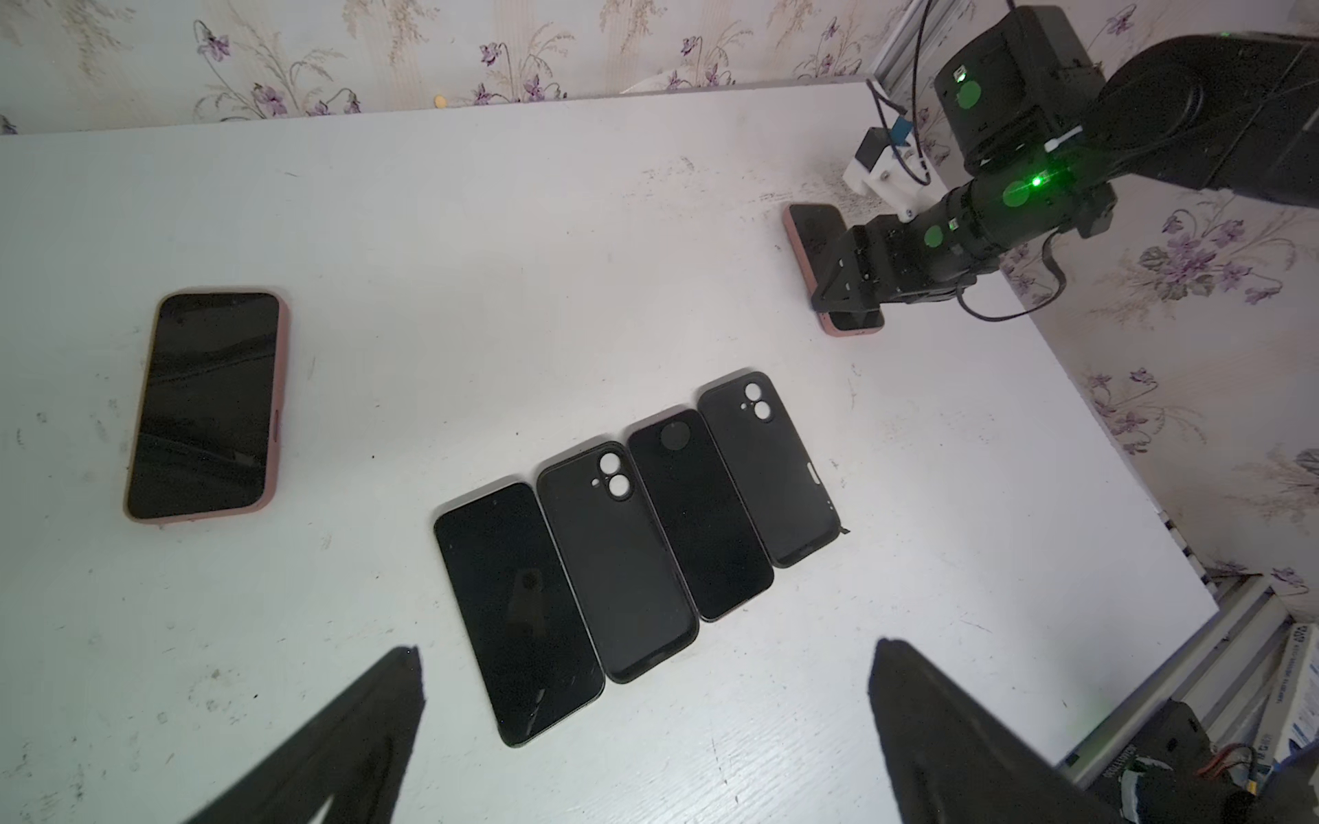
Operator: Sliding the pink-rimmed phone straight sideways out of the frame, which way is the longer trip, left or right?
Robot: Right.
Operator: Say the pink-rimmed phone is blown leftward. Does it drift toward the edge or the middle of the image?
Robot: The edge.
